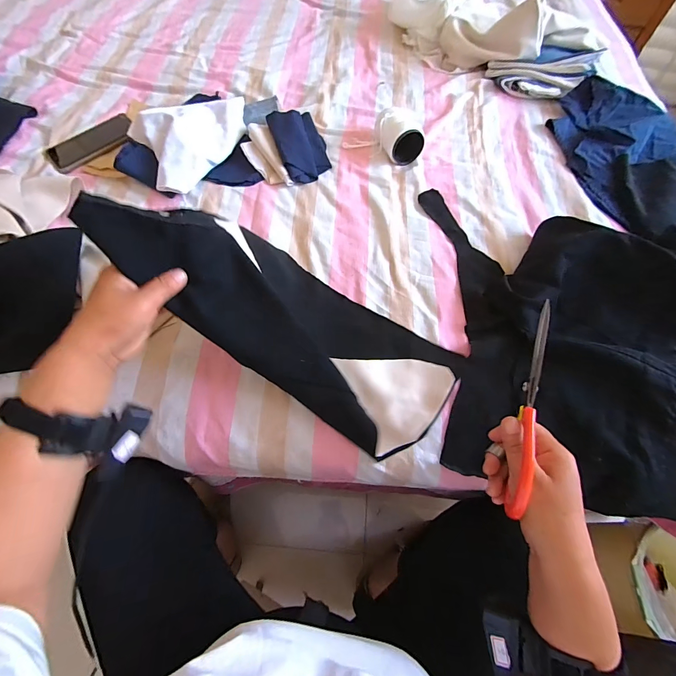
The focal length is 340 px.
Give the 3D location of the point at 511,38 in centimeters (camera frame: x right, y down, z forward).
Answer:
(36.9, -63.5, 71.7)

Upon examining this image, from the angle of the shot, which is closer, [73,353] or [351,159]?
[73,353]

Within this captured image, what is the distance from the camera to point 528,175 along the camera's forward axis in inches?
25.38

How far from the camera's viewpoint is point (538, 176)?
64.5 centimetres

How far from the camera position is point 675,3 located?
145.9 cm

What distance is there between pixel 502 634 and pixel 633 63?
4.098ft

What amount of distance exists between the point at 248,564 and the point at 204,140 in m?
0.880

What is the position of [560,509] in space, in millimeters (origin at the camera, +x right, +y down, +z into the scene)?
(187, 144, 285)

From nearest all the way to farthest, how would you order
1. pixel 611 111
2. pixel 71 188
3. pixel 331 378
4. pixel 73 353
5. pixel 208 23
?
pixel 73 353
pixel 331 378
pixel 71 188
pixel 611 111
pixel 208 23

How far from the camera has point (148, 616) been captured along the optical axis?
437 millimetres

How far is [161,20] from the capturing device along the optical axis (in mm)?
871

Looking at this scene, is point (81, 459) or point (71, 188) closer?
point (81, 459)

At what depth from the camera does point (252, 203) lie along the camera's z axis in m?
0.581

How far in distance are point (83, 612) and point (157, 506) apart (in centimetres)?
12.3

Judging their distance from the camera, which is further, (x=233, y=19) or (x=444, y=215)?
(x=233, y=19)

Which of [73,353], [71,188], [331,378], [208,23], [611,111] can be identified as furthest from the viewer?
[208,23]

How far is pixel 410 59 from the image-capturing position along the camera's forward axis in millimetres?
813

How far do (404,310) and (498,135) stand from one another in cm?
48.2

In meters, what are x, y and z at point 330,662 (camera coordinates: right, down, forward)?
(-0.006, 0.257, 0.267)

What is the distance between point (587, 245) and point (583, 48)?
23.30 inches

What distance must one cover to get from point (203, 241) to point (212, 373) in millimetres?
174

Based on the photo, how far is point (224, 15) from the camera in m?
0.876

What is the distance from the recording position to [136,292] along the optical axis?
1.068ft
